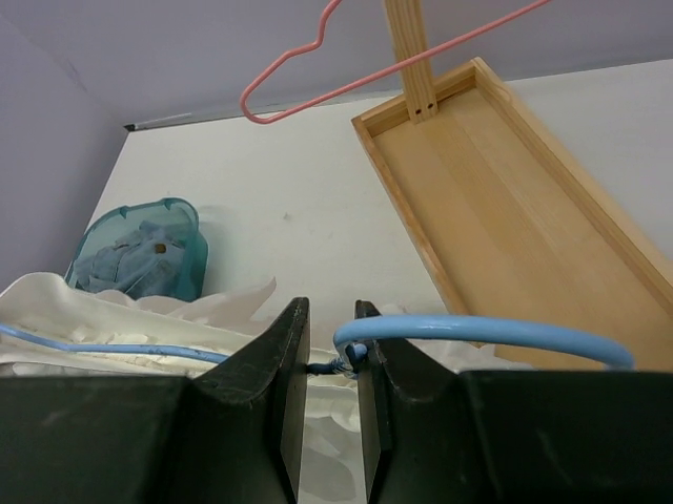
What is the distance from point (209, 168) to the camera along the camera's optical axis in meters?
0.847

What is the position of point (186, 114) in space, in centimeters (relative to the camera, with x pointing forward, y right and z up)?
(96.7, -34.7, 31.9)

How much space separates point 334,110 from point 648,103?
20.02 inches

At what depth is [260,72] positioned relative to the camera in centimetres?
82.6

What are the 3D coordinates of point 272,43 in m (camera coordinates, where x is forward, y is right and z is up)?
(0.759, -0.114, 0.383)

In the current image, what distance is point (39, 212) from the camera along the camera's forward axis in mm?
845

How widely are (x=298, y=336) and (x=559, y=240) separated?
53.3cm

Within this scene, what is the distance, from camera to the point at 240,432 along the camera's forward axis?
0.191 ft

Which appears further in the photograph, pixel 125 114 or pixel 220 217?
pixel 125 114

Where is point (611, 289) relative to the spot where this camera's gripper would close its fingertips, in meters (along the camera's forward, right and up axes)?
(0.351, 0.341, -0.028)

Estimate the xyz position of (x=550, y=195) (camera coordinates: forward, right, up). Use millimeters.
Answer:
(580, 305, 78)

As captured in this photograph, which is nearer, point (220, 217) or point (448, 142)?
point (448, 142)

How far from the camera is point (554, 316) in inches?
19.96

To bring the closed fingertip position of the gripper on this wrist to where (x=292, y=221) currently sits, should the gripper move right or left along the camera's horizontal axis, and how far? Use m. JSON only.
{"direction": "left", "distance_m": 0.069}

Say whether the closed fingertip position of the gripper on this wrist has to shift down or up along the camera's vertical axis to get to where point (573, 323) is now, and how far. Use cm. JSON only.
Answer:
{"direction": "down", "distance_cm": 7.0}

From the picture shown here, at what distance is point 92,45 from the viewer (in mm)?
822

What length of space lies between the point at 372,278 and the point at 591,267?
11.27 inches

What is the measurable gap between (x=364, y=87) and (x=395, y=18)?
25.8cm

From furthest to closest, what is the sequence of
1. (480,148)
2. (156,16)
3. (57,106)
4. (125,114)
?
1. (125,114)
2. (57,106)
3. (156,16)
4. (480,148)

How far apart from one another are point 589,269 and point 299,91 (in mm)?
630

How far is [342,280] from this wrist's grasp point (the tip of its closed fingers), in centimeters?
48.3

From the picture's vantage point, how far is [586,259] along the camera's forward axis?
1.724 feet

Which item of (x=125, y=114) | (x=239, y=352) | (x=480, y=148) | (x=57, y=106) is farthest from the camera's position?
(x=125, y=114)

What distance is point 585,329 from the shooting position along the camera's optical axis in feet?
1.608

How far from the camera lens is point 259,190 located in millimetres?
773

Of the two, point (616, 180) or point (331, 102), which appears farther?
point (331, 102)

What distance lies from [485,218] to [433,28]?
1.094ft
